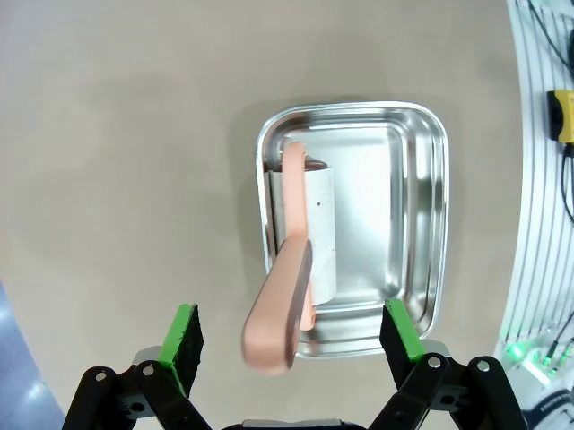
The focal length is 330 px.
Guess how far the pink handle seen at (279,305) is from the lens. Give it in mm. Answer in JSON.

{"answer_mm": 130}

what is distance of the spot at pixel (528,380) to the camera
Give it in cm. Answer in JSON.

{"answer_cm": 42.5}

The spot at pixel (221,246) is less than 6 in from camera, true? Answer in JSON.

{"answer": false}

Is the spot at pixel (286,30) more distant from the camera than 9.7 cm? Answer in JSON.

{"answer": true}

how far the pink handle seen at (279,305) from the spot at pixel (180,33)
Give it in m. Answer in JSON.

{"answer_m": 0.229}

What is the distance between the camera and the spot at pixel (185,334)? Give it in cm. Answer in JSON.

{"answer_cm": 11.6}

